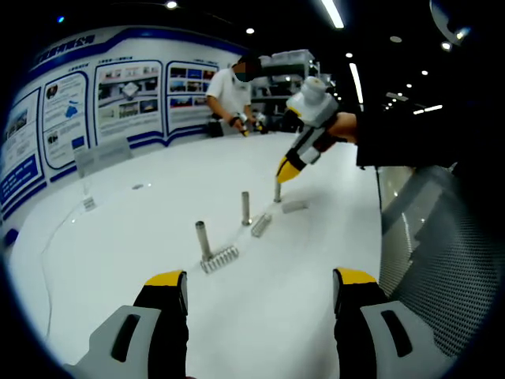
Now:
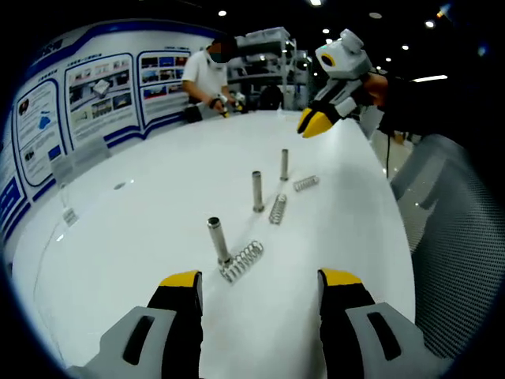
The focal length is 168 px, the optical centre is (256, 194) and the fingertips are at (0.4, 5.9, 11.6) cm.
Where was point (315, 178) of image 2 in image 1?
[302, 203]
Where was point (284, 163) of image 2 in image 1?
[276, 187]
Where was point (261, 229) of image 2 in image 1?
[243, 239]
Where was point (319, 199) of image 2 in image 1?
[303, 221]
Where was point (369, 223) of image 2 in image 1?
[349, 244]
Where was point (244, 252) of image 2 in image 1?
[222, 253]
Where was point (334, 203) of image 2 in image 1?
[317, 225]
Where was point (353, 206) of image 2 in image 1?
[336, 230]
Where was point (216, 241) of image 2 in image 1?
[201, 240]
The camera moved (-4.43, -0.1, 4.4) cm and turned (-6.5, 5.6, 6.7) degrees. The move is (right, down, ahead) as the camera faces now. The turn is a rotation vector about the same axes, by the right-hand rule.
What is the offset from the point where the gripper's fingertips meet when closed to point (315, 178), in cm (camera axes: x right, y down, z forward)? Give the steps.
Match in image 1: (302, 203)
Lens distortion: small
Corrected for the turn = (302, 203) rotated by (6.5, -5.6, -6.7) degrees = (284, 180)
Parallax in x = 284 − 315 = -31 px
Pixels from centre = 284 − 256 = 28 px
Depth = (focal length × move right − pixels from centre × move ahead) / parallax = (168 × (-4.43) − 28 × 4.4) / (-31) = (-744.24 − 123.2) / (-31) = -867.44 / (-31) = 28.0 cm
Right of the camera ≈ 10.2 cm
Down from the camera ≈ -2.7 cm
From the fingertips = (right, down, depth) − fingertips = (10.2, -2.7, 28.0) − (0.4, 5.9, 11.6) = (9.8, -8.6, 16.4) cm
If I closed now, would that point be between the fingertips? no
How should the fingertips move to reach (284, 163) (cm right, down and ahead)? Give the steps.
Match in image 1: (276, 187)
Lens distortion: small
Corrected for the turn = (276, 187) rotated by (6.5, -5.6, -6.7) degrees = (258, 167)
Parallax in x = 258 − 284 = -26 px
Pixels from centre = 258 − 256 = 2 px
Depth = (focal length × move right − pixels from centre × move ahead) / parallax = (168 × (-4.43) − 2 × 4.4) / (-26) = (-744.24 − 8.8) / (-26) = -753.04 / (-26) = 29.0 cm
Right of the camera = (x − centre x) × depth / focal length = (284 − 256) × 29.0 / 168 = 4.8 cm
Down from the camera = (y − centre y) × depth / focal length = (163 − 194) × 29.0 / 168 = -5.4 cm
From the fingertips = (right, down, depth) − fingertips = (4.8, -5.4, 29.0) − (0.4, 5.9, 11.6) = (4.4, -11.3, 17.4) cm
If I closed now, would that point be between the fingertips? no
